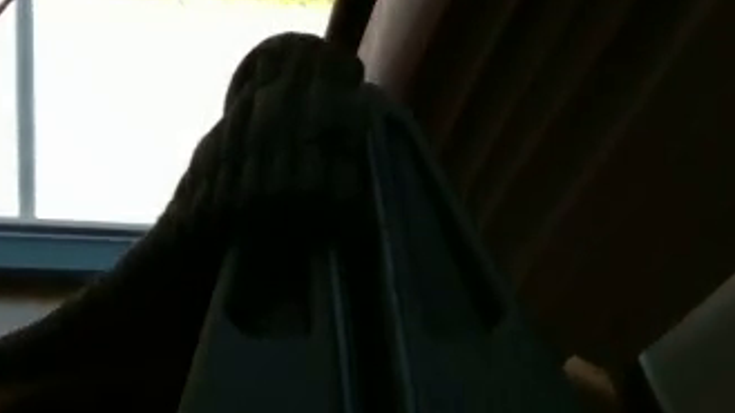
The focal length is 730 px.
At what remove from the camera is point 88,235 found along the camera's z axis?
1.400m

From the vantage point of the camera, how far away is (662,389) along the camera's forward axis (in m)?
1.543

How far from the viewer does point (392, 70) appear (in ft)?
2.774

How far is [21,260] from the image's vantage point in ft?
4.232

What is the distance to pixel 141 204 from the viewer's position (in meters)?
1.530

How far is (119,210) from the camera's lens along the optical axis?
1.511 m

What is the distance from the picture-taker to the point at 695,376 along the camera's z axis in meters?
1.488
